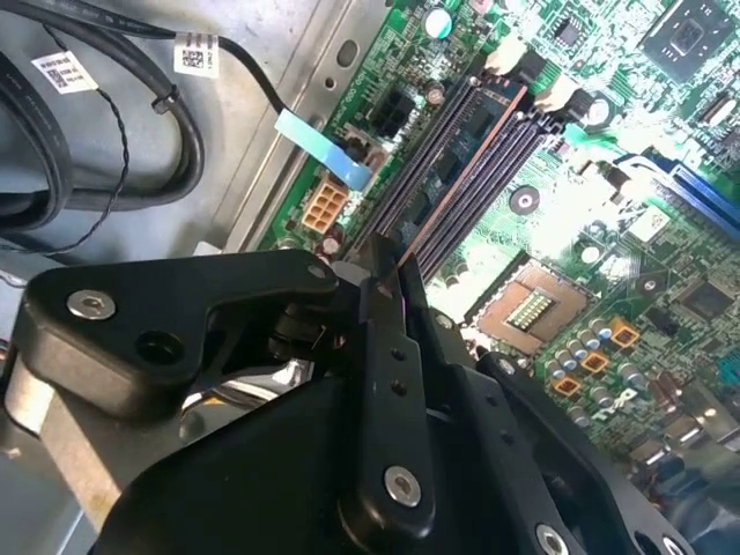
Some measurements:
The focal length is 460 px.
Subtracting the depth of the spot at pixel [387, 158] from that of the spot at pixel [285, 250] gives -52 millimetres.
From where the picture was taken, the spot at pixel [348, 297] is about 114 millimetres away.
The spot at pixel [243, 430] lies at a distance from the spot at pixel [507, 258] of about 148 millimetres.
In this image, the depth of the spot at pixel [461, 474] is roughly 75 millimetres.
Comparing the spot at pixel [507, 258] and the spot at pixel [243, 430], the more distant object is the spot at pixel [507, 258].
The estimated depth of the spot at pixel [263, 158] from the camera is 181 millimetres.
